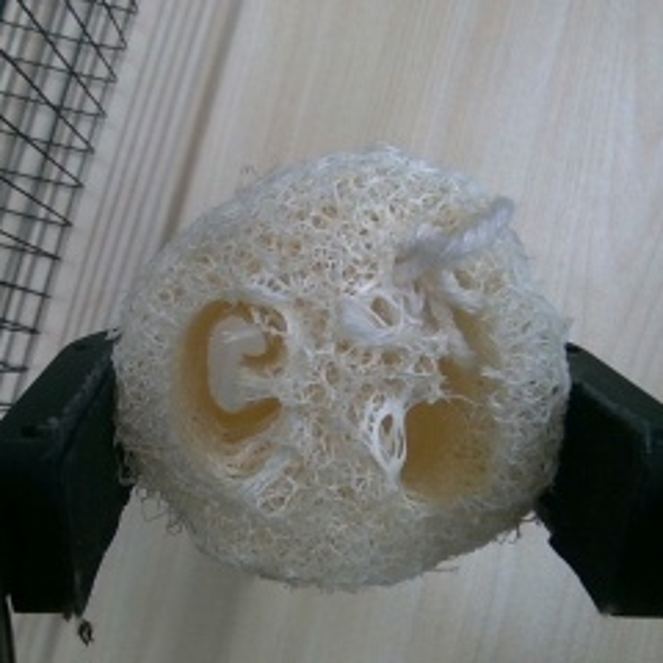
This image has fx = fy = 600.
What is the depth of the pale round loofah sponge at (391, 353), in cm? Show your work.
Real size ≈ 6.1 cm
Edges: (136, 475), (535, 285)
Size in the image = √((535 - 136)² + (475 - 285)²) = 442 px
Distance = focal length × real size / size in the image = 600 × 6.1 / 442 = 8.3 cm
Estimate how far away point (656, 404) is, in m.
0.075
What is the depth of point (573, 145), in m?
0.203
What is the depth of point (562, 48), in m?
0.205
